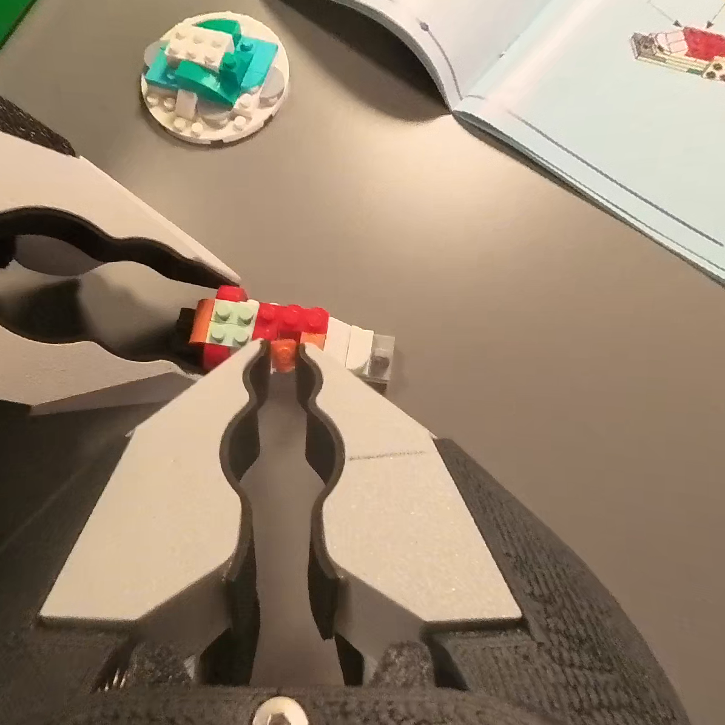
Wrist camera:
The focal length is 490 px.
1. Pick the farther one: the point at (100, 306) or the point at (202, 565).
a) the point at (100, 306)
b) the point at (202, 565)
a) the point at (100, 306)
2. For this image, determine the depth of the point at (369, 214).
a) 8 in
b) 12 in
a) 8 in
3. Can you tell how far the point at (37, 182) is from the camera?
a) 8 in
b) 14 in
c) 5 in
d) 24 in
c) 5 in
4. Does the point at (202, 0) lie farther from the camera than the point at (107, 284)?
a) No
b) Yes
b) Yes
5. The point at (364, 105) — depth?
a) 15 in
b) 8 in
b) 8 in
